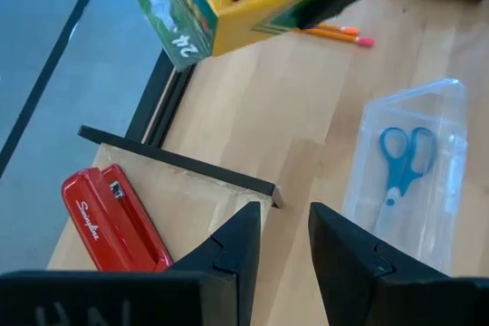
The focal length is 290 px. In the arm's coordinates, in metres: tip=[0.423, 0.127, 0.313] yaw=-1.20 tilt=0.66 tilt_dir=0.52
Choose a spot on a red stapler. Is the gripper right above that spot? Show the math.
Red stapler: pixel (111, 222)
Spot straight below the gripper: (293, 246)
Gap right in the image: about -0.145 m
Gap up in the image: about 0.013 m
Image right, in the arm's axes = (cos(yaw), sin(yaw)) = (cos(-1.20), sin(-1.20)) = (0.362, -0.932)
Image up, in the arm's axes = (-sin(yaw), cos(yaw)) = (0.932, 0.362)
Move = gap right * image right + gap up * image up = -0.145 * (0.362, -0.932) + 0.013 * (0.932, 0.362) = (-0.040, 0.140) m
New position = tip + move = (0.423, 0.127) + (-0.040, 0.140) = (0.383, 0.267) m
Distance to move = sqrt((-0.040)^2 + 0.140^2) = 0.146 m
Lined up (within 0.02 m)? 0.146 >= 0.02, so no
